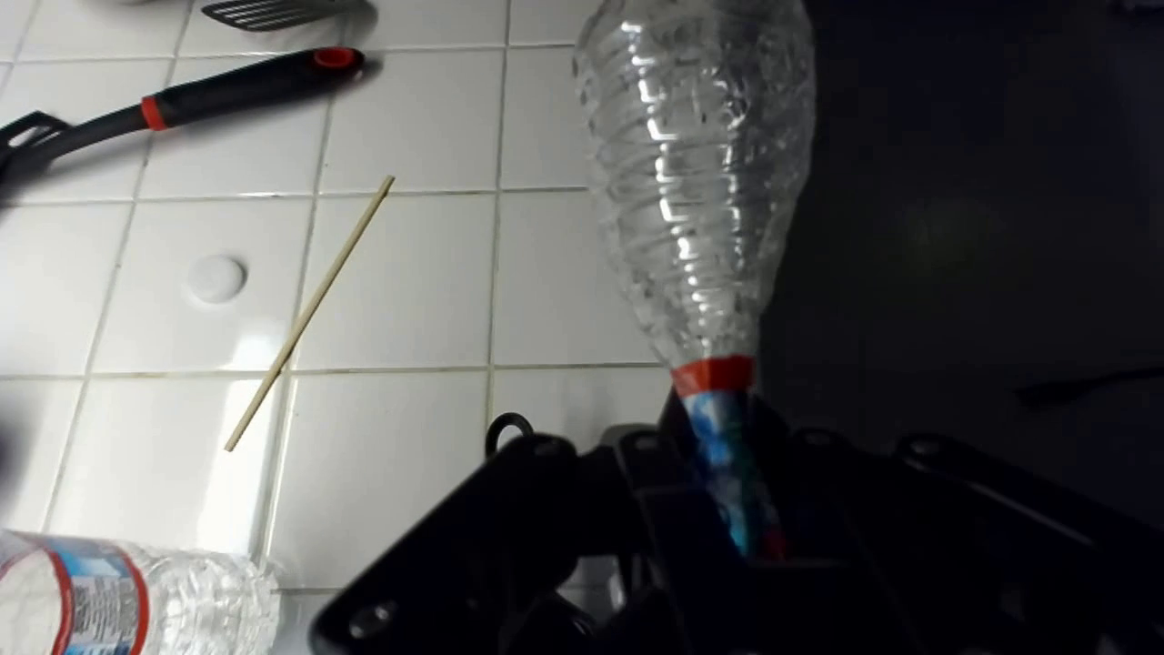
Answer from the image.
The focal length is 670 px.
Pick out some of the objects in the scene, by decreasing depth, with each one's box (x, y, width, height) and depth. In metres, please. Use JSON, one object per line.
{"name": "black spatula", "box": [0, 47, 366, 135], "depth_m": 0.426}
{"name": "white round cap", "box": [186, 255, 60, 50], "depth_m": 0.397}

